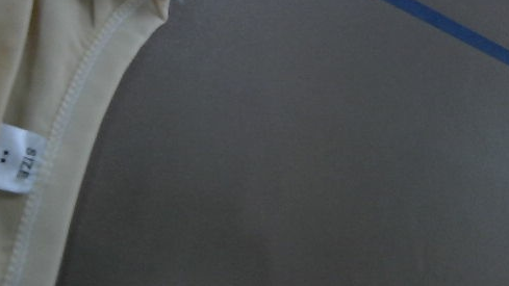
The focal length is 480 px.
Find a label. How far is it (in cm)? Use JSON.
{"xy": [13, 165], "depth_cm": 15.9}
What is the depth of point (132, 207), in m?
0.180
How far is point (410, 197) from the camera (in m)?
0.248
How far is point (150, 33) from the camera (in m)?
0.194
